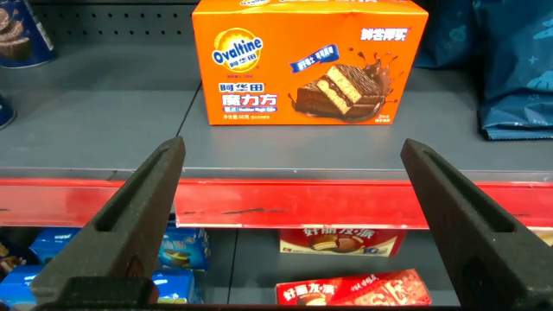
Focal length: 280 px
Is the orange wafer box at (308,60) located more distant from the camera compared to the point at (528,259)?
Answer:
yes
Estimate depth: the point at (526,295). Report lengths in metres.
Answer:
0.06
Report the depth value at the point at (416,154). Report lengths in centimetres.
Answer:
11
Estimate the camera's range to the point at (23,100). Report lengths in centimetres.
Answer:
31
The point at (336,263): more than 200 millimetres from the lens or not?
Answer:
yes
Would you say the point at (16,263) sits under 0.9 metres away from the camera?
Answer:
yes
